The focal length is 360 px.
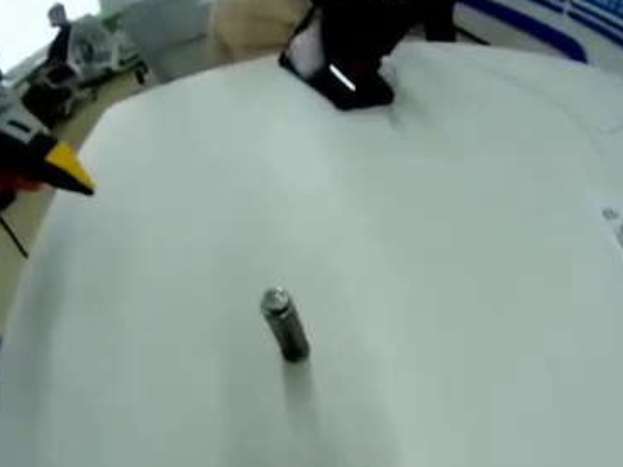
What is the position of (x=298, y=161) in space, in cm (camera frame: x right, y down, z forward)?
(-1.2, -6.7, 32.6)

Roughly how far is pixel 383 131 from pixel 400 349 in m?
0.237

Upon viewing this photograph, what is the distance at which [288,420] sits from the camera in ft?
0.556

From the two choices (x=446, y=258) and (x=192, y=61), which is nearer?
(x=446, y=258)

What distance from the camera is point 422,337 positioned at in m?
0.194

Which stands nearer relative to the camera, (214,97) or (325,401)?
(325,401)

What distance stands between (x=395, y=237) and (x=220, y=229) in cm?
13.3

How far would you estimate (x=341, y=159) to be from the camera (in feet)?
1.054

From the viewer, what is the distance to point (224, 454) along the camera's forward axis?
6.27 inches

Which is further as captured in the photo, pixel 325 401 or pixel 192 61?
pixel 192 61

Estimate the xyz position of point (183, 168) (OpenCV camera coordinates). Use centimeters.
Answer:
(-13.0, -7.2, 34.9)

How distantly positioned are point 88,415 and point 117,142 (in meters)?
0.374

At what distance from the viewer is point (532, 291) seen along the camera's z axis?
0.207 m

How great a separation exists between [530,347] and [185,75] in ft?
2.962

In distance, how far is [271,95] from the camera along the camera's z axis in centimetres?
44.4

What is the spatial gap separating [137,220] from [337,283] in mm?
198

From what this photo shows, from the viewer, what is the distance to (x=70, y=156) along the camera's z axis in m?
0.205

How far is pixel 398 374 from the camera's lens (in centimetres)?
18.0

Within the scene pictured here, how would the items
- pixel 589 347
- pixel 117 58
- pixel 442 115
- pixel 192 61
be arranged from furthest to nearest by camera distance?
pixel 117 58
pixel 192 61
pixel 442 115
pixel 589 347

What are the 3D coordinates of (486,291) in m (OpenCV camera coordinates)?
(0.114, 0.034, 0.211)

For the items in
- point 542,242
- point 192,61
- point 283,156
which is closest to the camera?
point 542,242

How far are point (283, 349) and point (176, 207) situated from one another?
0.183 metres

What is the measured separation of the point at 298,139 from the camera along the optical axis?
0.355 meters
